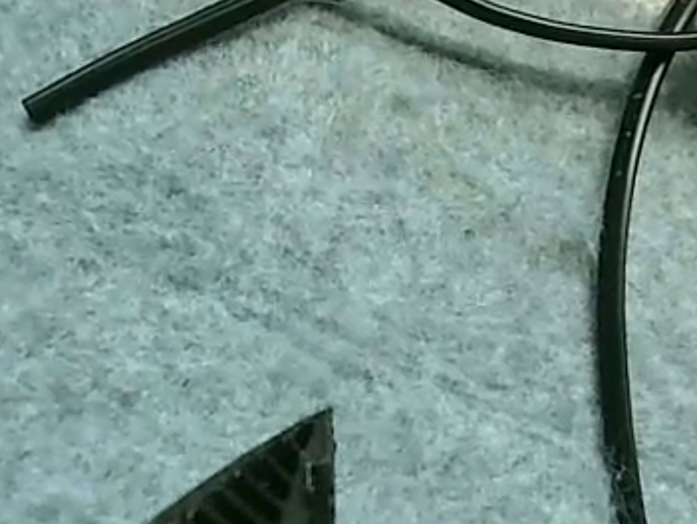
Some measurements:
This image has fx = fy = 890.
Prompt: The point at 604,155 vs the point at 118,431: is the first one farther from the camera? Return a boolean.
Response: true

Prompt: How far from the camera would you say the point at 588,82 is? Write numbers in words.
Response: eighteen centimetres

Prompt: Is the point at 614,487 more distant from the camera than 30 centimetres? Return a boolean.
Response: false

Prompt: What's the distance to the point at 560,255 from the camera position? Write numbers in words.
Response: seventeen centimetres

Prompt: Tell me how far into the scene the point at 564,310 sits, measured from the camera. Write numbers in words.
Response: seventeen centimetres

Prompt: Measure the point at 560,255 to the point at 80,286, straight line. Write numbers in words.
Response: nine centimetres

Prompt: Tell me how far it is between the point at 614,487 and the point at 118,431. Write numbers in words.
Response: nine centimetres

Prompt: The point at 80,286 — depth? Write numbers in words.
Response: sixteen centimetres

